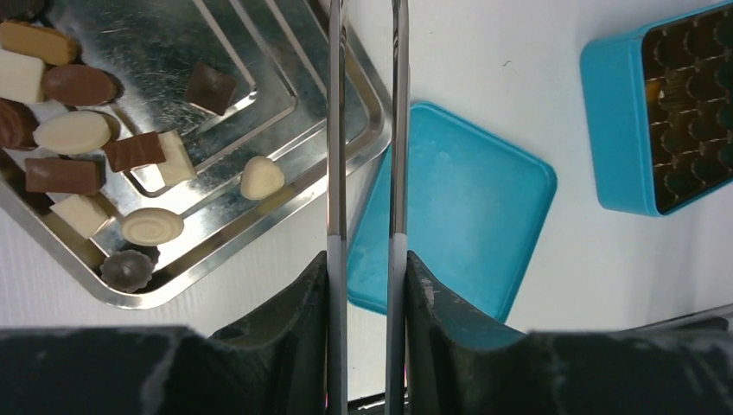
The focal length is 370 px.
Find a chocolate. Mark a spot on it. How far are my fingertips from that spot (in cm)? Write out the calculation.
Where the fingertips would meet: pixel (367, 255), depth ≈ 14.9 cm
Chocolate: pixel (73, 131), depth ≈ 22.6 cm
Ahead = object depth − fingertip depth = 22.6 − 14.9 = 7.7 cm
Right of the fingertips ≈ -18.1 cm
Down from the fingertips ≈ -6.6 cm
Straight-line distance = √(ahead² + right² + down²) = √(7.7² + (-18.1)² + (-6.6)²) = 20.7 cm
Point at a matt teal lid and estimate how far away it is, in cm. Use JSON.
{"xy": [458, 207], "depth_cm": 34.9}
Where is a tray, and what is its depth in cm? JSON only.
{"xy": [164, 43], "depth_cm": 25.1}
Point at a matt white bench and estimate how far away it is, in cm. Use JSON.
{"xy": [493, 79], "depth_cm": 34.2}
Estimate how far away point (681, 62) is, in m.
0.355
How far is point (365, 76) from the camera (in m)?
0.294
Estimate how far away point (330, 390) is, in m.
0.106
